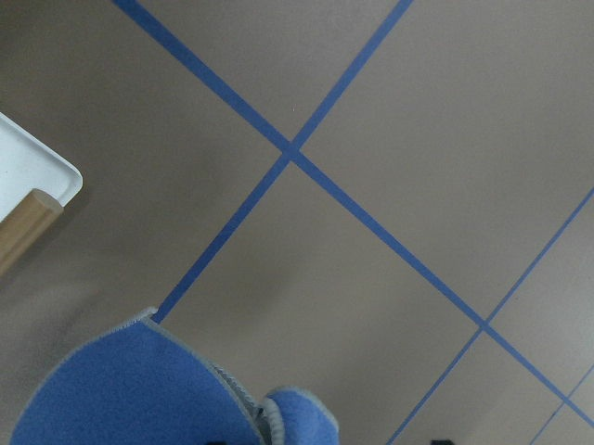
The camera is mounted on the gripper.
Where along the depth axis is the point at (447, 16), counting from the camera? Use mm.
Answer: The z-distance from the camera to the point at (447, 16) is 365 mm.
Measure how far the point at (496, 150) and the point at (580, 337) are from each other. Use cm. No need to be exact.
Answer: The straight-line distance between the point at (496, 150) and the point at (580, 337) is 46 cm.
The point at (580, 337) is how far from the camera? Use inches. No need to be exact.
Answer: The z-distance from the camera to the point at (580, 337) is 28 in.
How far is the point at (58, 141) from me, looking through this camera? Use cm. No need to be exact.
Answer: Along the camera's viewing axis, the point at (58, 141) is 27 cm out.
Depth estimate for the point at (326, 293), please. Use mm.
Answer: Looking through the camera, the point at (326, 293) is about 419 mm away.
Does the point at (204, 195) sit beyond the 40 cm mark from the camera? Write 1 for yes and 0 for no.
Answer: 0
